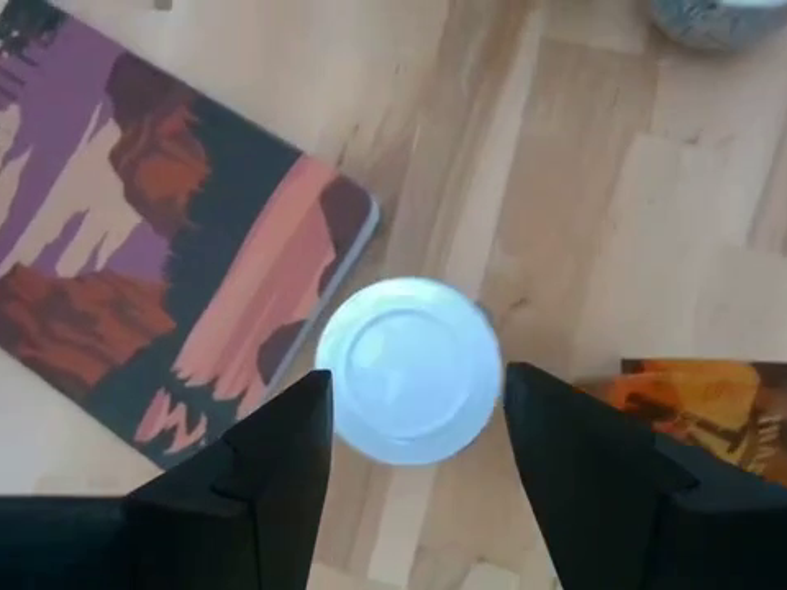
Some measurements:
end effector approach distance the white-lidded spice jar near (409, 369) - 0.7 in
